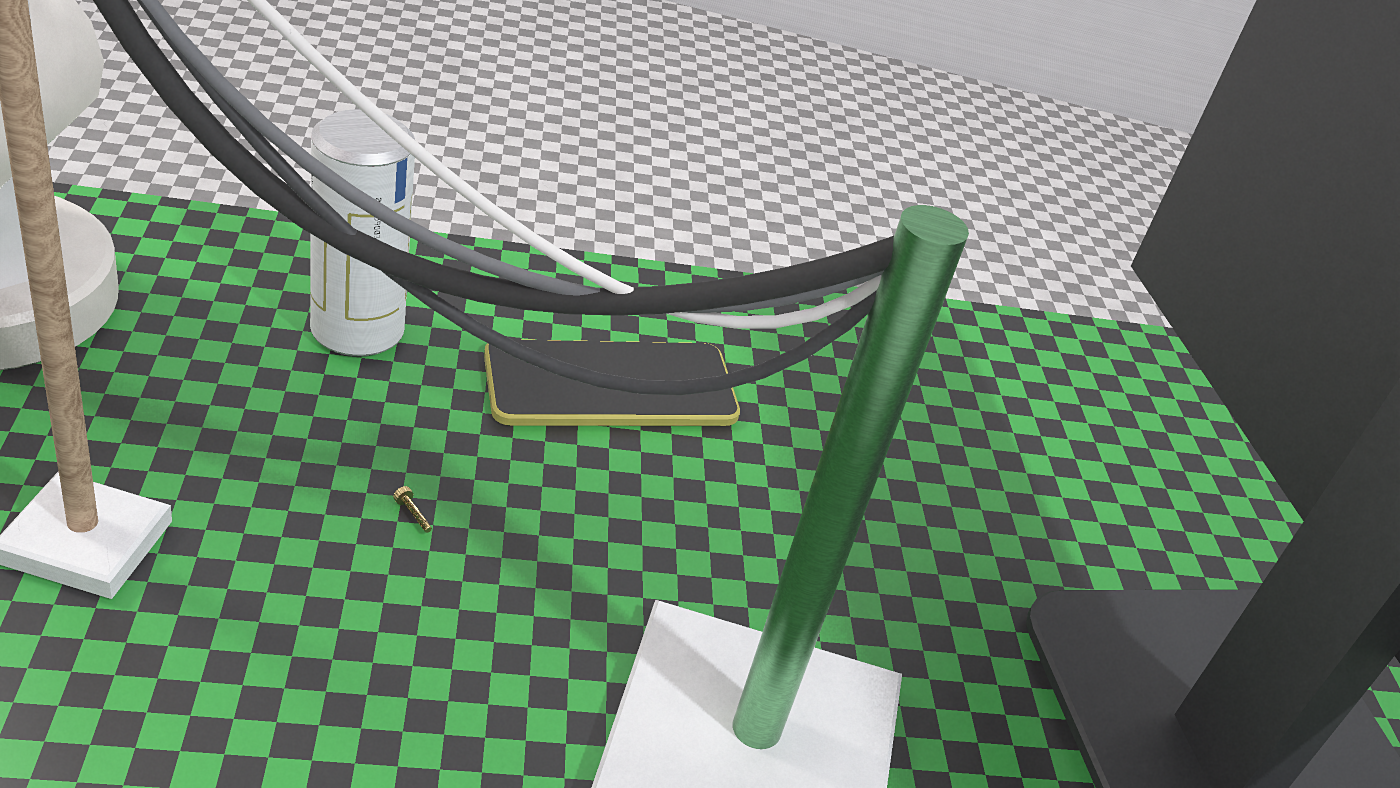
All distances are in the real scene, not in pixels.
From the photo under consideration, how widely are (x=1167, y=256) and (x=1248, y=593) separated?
0.192 m

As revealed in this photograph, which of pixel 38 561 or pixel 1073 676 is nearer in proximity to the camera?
pixel 38 561

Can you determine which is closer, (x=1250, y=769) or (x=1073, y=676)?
(x=1250, y=769)

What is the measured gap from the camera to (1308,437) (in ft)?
2.046

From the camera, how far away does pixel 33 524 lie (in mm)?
624

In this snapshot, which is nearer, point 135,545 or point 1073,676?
point 135,545

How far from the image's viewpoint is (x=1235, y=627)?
2.062ft

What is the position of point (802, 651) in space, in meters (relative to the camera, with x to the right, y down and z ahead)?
(0.042, 0.107, 0.562)

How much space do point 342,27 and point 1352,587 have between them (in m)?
2.431

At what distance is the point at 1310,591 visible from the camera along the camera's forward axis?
580 mm

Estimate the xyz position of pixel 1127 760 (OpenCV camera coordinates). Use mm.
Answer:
(203, 174, 645)

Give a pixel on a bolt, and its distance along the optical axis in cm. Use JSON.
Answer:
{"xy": [405, 499], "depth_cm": 69.1}

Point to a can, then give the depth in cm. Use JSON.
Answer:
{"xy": [338, 280], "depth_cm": 73.9}

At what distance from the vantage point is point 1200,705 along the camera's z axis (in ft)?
2.141

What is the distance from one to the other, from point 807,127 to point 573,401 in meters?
2.010

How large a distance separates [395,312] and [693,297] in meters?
0.340

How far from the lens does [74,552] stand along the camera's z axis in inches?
24.27

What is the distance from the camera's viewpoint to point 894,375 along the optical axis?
46.7 cm

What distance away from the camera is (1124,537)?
0.782 meters
